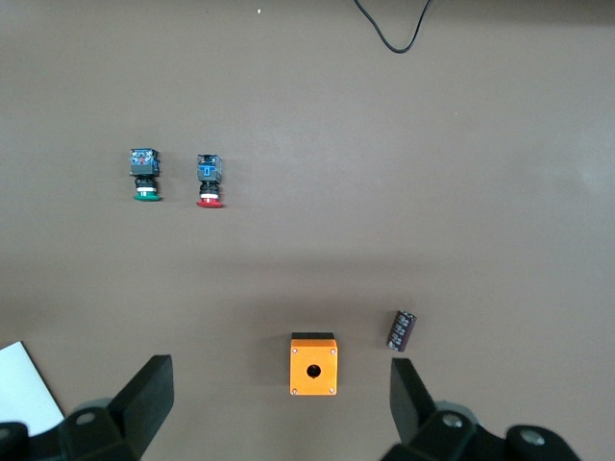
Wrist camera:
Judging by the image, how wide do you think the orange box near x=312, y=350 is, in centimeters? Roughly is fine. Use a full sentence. The width across the orange box near x=312, y=350 works out to 7 centimeters.
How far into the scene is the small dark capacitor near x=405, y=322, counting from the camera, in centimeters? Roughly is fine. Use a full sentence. From where the picture was taken, the small dark capacitor near x=405, y=322 is about 61 centimeters away.
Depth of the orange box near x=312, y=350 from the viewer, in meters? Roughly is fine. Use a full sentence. From the viewpoint of this photo, the orange box near x=312, y=350 is 0.57 meters away.
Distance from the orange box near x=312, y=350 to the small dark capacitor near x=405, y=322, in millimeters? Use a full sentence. The distance from the small dark capacitor near x=405, y=322 to the orange box near x=312, y=350 is 159 millimeters.
